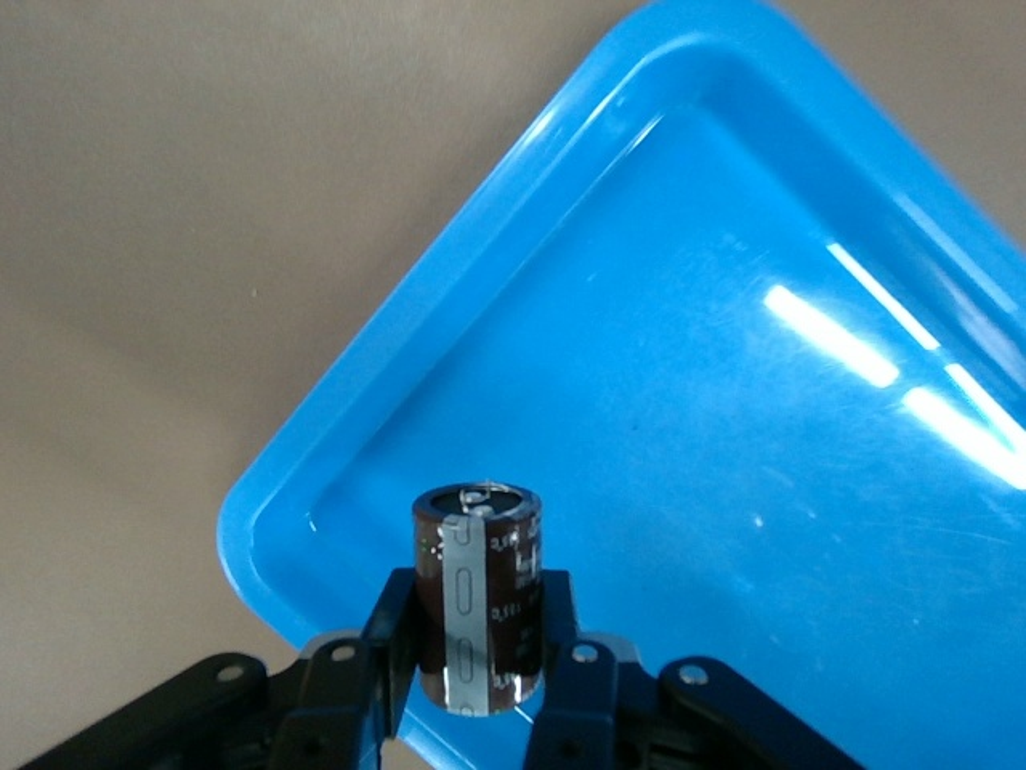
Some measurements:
the dark brown cylindrical capacitor observed depth (centimetres): 13.1
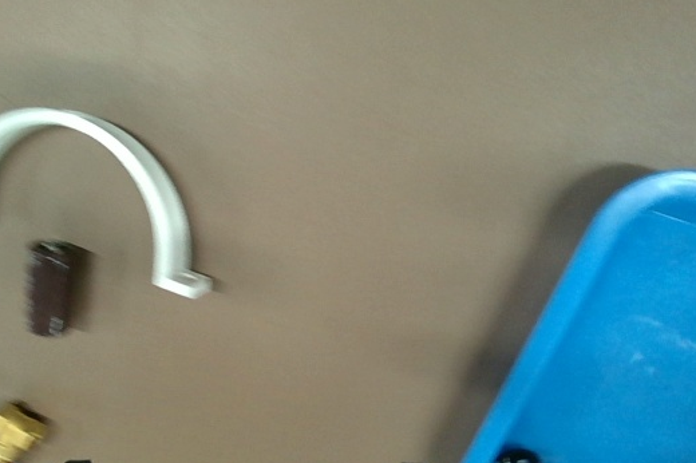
the dark brown electrolytic capacitor at (52, 258) observed depth (centimetres): 34.0
